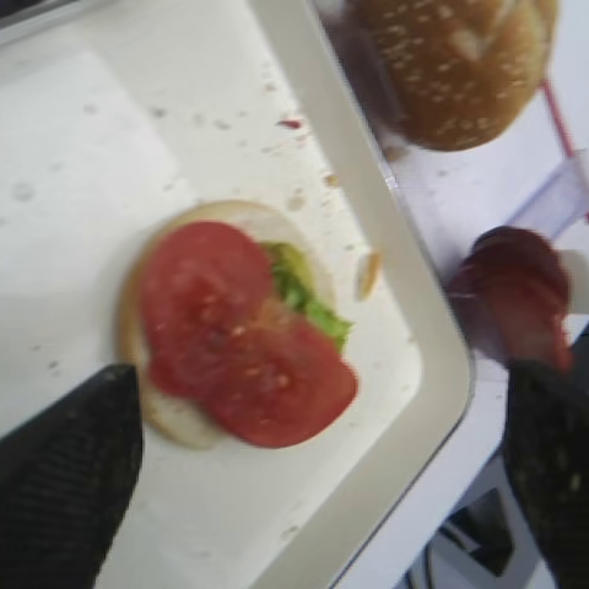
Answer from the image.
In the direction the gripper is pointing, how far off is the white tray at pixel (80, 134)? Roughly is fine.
About 99 millimetres.
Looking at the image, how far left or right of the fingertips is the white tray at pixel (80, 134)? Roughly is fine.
Probably 79 millimetres left.
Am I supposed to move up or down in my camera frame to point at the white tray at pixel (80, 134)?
Up in the wrist-cam view.
